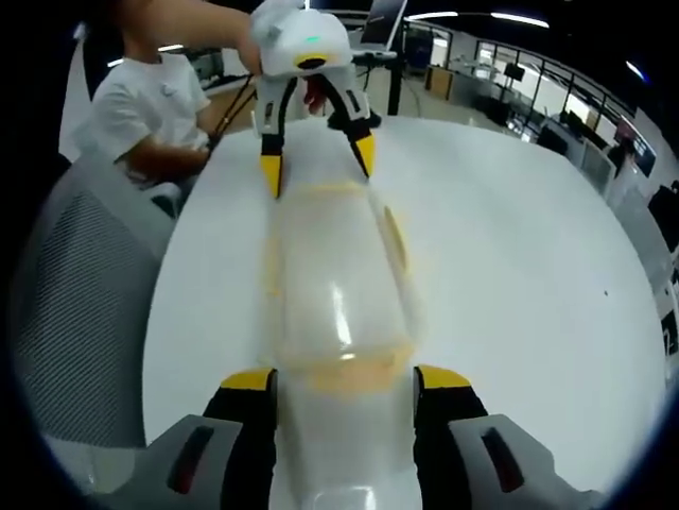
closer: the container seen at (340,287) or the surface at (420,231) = the container seen at (340,287)
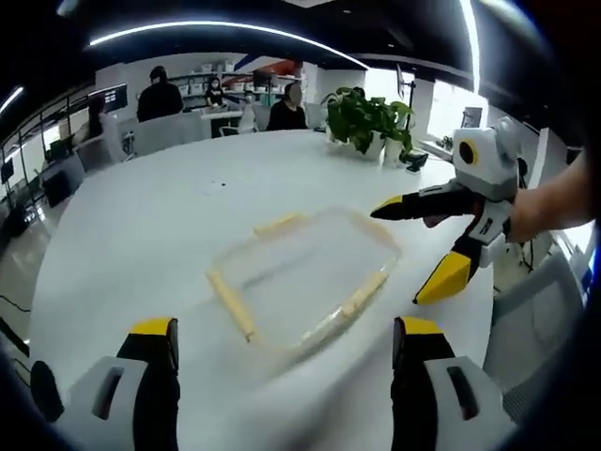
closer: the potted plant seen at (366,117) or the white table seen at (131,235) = the white table
